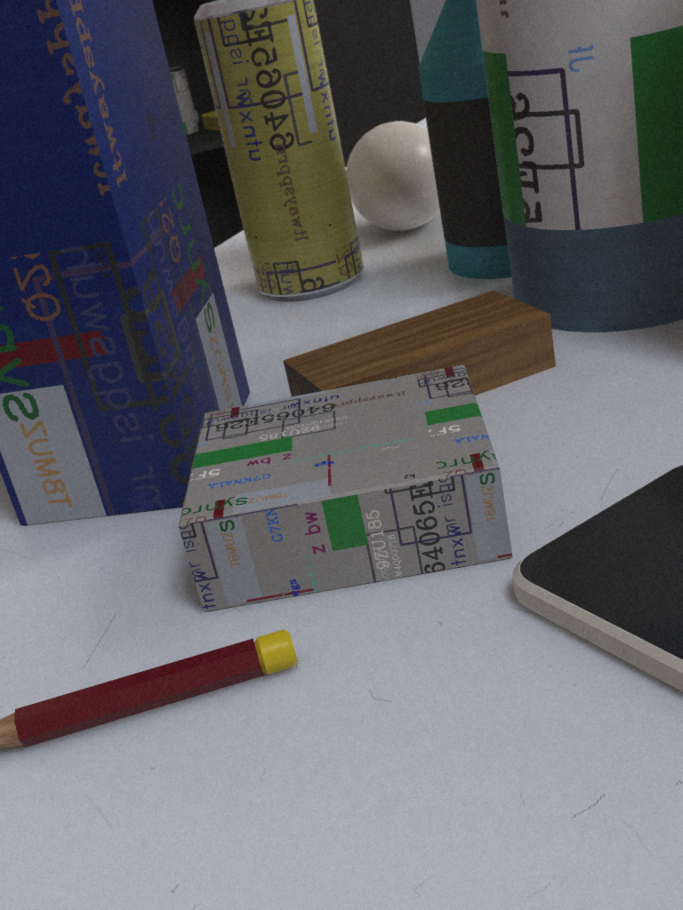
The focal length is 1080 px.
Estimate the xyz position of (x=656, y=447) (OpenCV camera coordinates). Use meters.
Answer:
(0.093, -0.002, 0.321)

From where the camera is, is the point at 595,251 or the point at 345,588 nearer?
the point at 345,588

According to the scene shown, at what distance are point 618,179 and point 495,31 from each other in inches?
2.67

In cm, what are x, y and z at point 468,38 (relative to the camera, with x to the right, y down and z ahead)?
(5.2, -17.2, 44.8)

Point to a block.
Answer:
[437,341]

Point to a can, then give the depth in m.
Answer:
[281, 144], 0.476 m

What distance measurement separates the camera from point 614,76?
0.364 meters

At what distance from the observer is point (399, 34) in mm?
1942

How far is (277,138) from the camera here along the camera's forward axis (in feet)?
1.559

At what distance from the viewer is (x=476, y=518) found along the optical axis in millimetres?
276

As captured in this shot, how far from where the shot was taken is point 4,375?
32.9 cm

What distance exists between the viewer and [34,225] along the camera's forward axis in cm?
30.6

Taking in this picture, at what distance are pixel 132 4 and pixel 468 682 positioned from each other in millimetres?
233

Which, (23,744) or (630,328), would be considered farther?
(630,328)

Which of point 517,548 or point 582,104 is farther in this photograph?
point 582,104

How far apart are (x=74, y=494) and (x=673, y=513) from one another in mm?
184

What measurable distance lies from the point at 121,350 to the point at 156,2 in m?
1.949

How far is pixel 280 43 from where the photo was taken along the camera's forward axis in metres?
0.460

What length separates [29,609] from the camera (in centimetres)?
30.7
